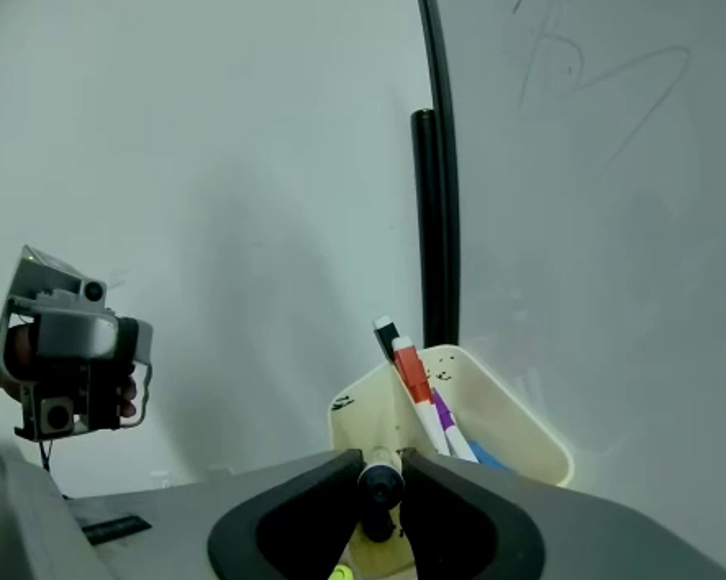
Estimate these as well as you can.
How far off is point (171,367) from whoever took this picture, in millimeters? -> 550 mm, roughly.
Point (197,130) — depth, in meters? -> Looks like 0.459 m.
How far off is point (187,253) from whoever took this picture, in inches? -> About 20.1 in.
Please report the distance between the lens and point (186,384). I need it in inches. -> Around 22.3 in.
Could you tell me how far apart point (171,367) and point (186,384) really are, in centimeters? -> Just about 5.9 cm.
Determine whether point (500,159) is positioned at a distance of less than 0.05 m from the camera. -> No
